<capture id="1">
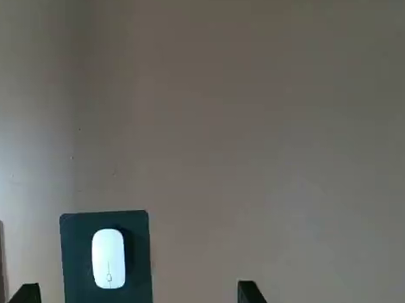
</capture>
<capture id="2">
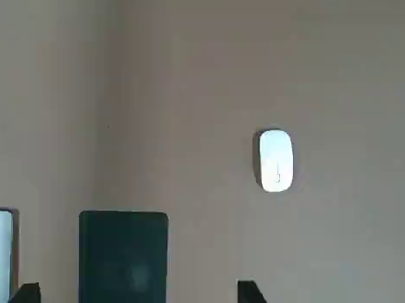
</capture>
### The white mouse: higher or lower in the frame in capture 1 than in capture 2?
lower

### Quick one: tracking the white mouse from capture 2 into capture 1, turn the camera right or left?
left

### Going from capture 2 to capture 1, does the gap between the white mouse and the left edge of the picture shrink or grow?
shrink

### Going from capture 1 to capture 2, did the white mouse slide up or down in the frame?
up

